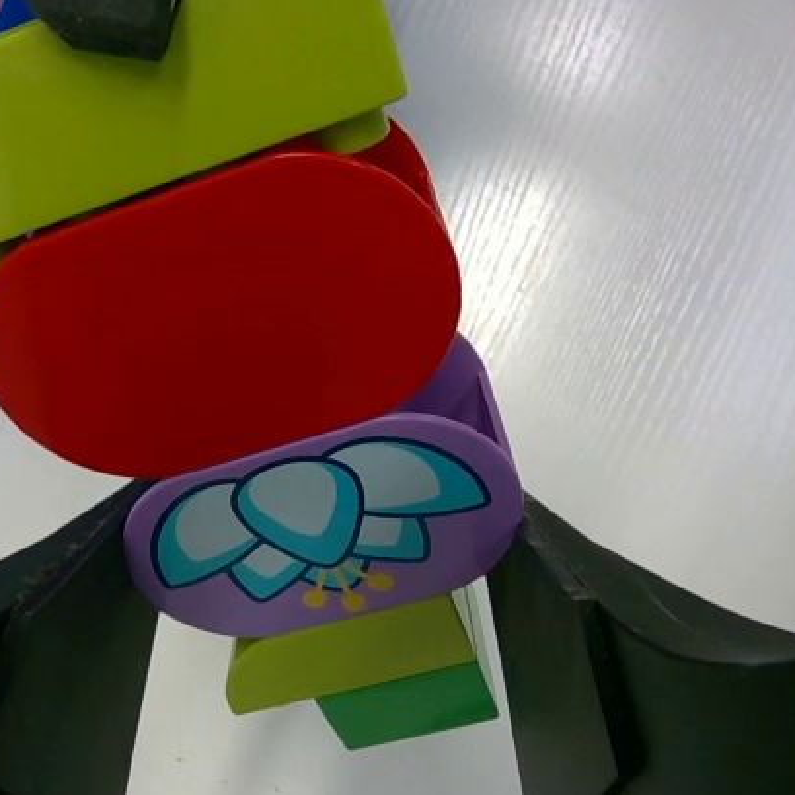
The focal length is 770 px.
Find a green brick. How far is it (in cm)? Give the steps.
Location: (445, 698)
Endpoints: (331, 726), (487, 689)
Size in the image = sqrt((487 - 331)**2 + (726 - 689)**2) = 160 px
Actual size ~ 2.9 cm
Distance = focal length * actual size / size in the image = 770 * 2.9 / 160 = 14.0 cm
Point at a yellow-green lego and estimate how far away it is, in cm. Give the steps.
Location: (412, 640)
Endpoints: (228, 680), (462, 628)
Size in the image = sqrt((462 - 228)**2 + (680 - 628)**2) = 240 px
Actual size ~ 4.1 cm
Distance = focal length * actual size / size in the image = 770 * 4.1 / 240 = 13.2 cm
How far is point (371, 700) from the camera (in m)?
0.134
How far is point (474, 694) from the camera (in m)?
0.134
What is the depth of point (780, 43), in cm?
27.5
